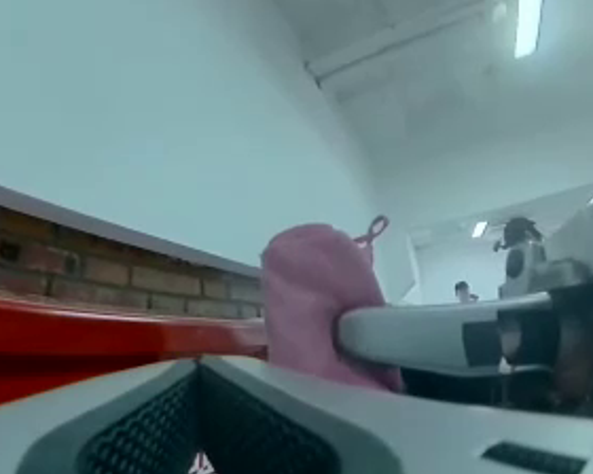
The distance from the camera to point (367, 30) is 1.92 m.
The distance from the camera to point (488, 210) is 2.87 m.
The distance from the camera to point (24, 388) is 0.10 m.
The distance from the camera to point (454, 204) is 3.00 m.
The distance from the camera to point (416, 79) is 2.41 m.
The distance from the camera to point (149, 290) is 0.65 m.
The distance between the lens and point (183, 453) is 0.10 m.
